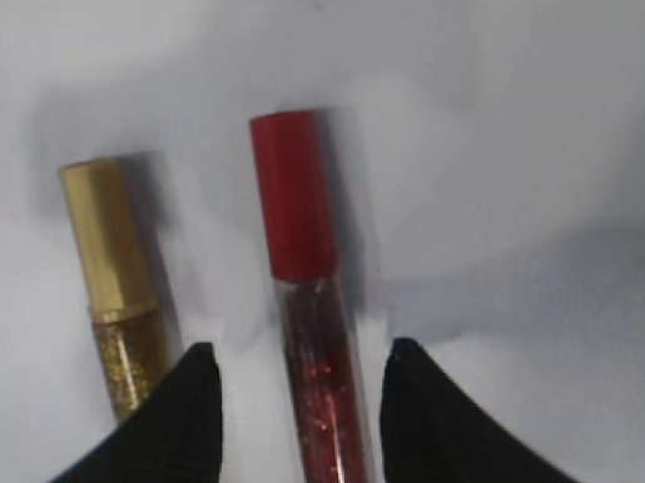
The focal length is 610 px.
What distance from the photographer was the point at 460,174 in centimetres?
12.5

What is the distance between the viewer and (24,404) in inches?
5.67

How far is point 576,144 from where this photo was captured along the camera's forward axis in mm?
122

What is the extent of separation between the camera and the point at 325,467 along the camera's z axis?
130 mm

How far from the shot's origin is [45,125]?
126 millimetres

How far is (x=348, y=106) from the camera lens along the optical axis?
4.81 inches

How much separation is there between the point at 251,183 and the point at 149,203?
22 mm

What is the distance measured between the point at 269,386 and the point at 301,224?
4.3 centimetres

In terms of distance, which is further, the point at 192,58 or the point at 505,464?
the point at 192,58

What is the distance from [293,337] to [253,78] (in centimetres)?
5.3

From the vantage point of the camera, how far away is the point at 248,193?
0.419 ft

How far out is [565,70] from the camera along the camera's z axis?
11.8 cm

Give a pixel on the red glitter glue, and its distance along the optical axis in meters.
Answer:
(325, 391), 0.125 meters

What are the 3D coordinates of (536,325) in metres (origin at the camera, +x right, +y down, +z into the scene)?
(0.045, 0.018, 0.132)

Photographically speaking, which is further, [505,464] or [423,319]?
[423,319]

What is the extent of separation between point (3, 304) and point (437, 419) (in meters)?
0.102

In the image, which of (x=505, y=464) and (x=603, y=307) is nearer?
(x=505, y=464)

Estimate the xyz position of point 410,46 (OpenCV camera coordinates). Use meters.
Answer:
(0.017, -0.038, 0.119)
